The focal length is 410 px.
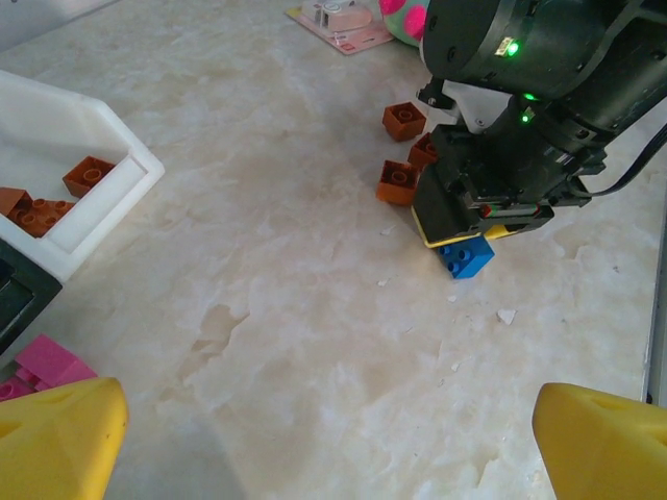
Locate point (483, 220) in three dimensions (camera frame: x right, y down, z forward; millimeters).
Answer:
(98, -21, 255)

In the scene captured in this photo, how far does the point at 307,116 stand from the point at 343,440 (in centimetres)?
32.2

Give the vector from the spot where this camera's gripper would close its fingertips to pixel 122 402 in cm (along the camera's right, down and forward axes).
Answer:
(-4.8, 0.1, 0.1)

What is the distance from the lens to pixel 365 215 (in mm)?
361

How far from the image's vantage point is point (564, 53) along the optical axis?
0.17 meters

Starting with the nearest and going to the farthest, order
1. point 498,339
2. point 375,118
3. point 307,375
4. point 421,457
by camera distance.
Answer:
point 421,457, point 307,375, point 498,339, point 375,118

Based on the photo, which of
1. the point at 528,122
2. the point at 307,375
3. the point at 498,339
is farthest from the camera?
the point at 498,339

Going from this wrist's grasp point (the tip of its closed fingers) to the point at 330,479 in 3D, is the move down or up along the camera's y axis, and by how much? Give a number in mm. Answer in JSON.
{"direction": "down", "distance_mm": 98}

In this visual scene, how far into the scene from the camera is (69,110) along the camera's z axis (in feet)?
1.01

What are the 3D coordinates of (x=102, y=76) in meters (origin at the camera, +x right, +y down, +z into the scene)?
(-0.249, -0.197, 0.451)

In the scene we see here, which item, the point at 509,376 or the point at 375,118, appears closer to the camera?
the point at 509,376

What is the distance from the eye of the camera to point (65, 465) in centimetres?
7.4

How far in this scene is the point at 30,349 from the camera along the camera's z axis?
23.7cm

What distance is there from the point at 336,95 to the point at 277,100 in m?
0.07

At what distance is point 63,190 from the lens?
0.34 metres

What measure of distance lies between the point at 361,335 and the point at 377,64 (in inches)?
14.52

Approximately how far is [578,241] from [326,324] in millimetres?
243

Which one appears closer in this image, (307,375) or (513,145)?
(513,145)

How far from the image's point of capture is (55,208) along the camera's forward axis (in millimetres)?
304

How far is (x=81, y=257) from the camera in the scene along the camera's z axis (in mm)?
276

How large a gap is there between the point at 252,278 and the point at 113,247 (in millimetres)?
114

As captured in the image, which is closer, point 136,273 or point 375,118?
point 136,273

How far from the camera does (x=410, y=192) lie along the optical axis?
0.35m

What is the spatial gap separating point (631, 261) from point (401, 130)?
0.24 metres

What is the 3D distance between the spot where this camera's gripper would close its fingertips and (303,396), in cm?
18.2

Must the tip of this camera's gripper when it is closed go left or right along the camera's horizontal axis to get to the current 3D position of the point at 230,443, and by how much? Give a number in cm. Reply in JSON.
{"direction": "left", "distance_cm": 5.8}

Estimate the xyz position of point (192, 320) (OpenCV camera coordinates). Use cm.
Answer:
(-9.5, 4.7, 29.0)
